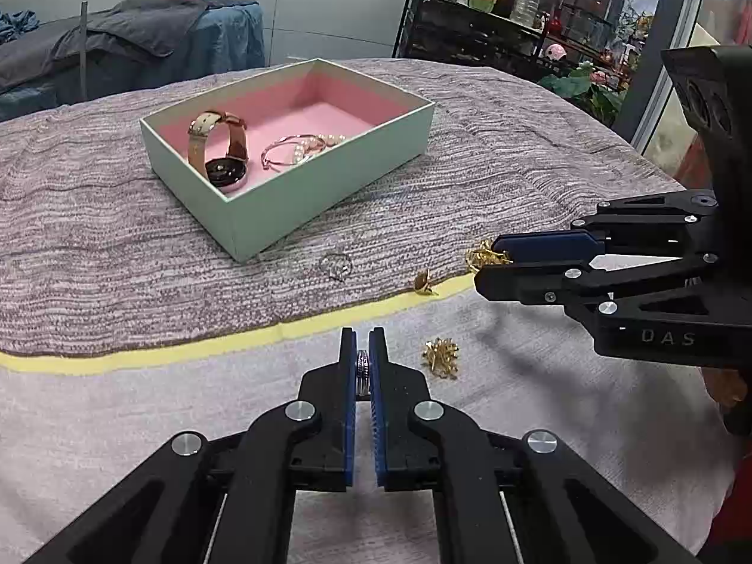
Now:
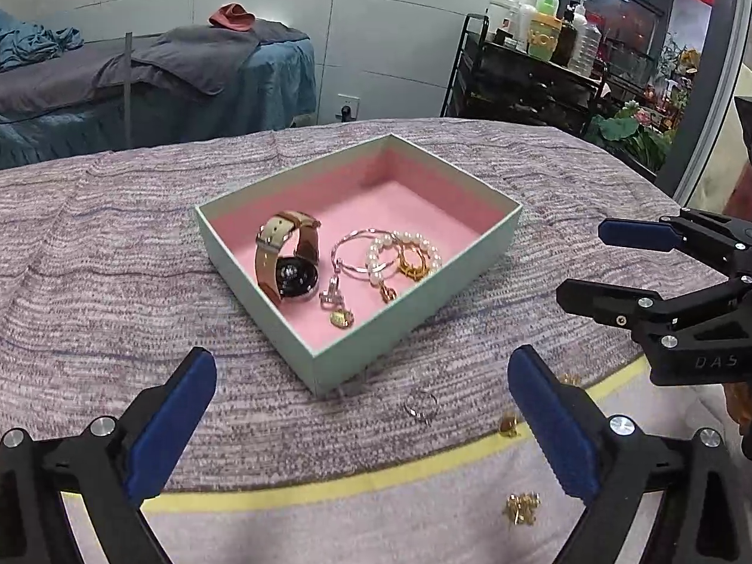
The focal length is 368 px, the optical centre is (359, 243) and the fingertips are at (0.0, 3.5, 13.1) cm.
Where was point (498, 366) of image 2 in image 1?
[413, 236]
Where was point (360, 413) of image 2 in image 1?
[277, 273]
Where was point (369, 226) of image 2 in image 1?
[297, 133]
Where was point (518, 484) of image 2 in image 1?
[436, 336]
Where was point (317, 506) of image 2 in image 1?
[232, 355]
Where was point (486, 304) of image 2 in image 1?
[403, 189]
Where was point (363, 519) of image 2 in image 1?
[275, 367]
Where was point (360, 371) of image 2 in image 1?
[279, 240]
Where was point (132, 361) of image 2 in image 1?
[79, 250]
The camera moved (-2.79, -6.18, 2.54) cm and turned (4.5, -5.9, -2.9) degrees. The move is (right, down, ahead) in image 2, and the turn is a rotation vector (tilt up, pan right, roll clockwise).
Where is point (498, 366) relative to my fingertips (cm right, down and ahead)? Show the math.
Same point in image 1: (413, 236)
Lens distortion: too large to triangulate
Estimated depth ≈ 21.3 cm
Right of the camera ≈ 8.9 cm
Down from the camera ≈ 7.9 cm
Offset = (right, down, depth) - fingertips = (8.9, 7.9, 21.3) - (0.0, 3.5, 13.1) = (8.9, 4.4, 8.2) cm
Between the fingers? no
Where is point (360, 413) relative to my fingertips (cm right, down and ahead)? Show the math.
Same point in image 1: (277, 273)
Lens distortion: too large to triangulate
Estimated depth ≈ 18.8 cm
Right of the camera ≈ 0.0 cm
Down from the camera ≈ 9.4 cm
Offset = (right, down, depth) - fingertips = (0.0, 9.4, 18.8) - (0.0, 3.5, 13.1) = (0.0, 5.9, 5.7) cm
Between the fingers? no
